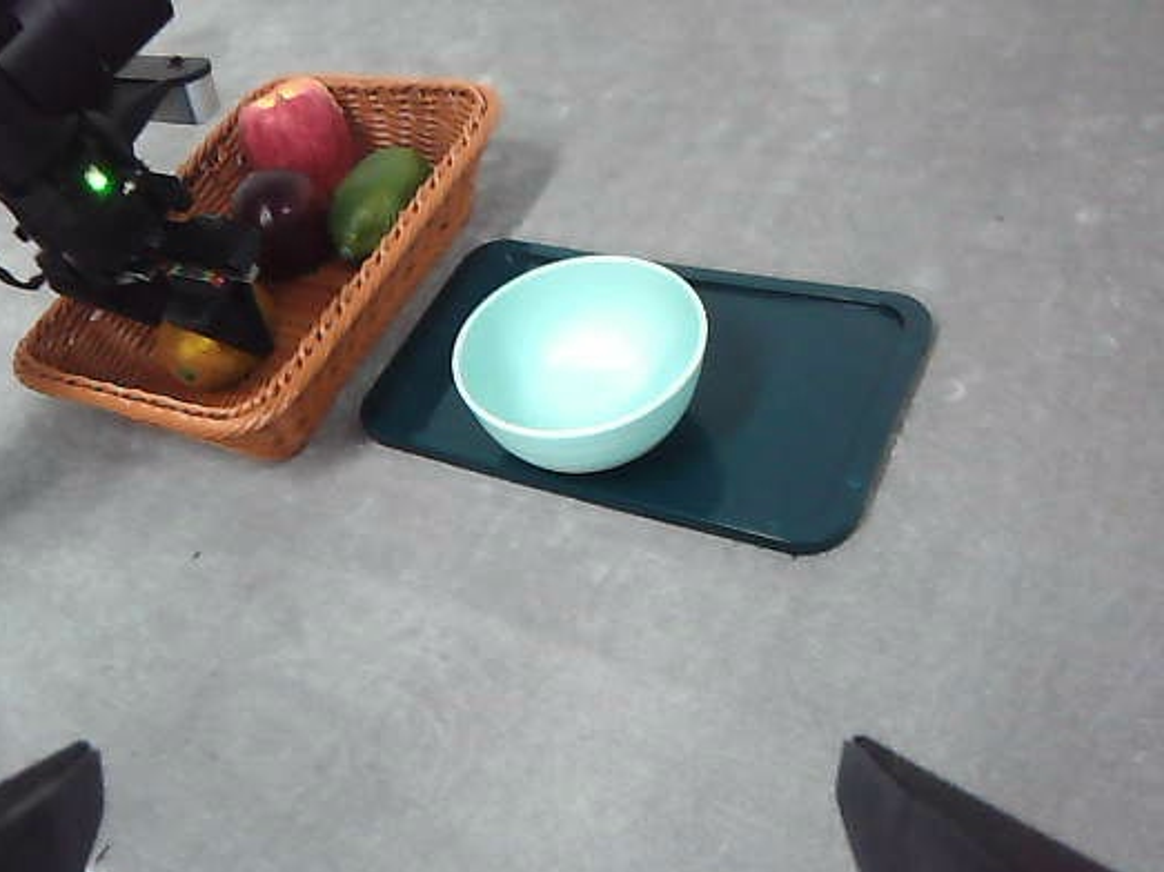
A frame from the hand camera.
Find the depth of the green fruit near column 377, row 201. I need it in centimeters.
It's about 58.0 cm away.

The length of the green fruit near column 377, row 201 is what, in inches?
Looks like 3.0 in.

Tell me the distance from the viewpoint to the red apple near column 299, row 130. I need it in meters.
0.620 m.

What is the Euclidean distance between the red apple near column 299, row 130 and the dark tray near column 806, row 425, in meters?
It's about 0.359 m.

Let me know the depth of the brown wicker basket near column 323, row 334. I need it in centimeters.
51.6 cm or so.

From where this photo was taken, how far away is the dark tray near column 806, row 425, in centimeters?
The camera is 48.0 cm from the dark tray near column 806, row 425.

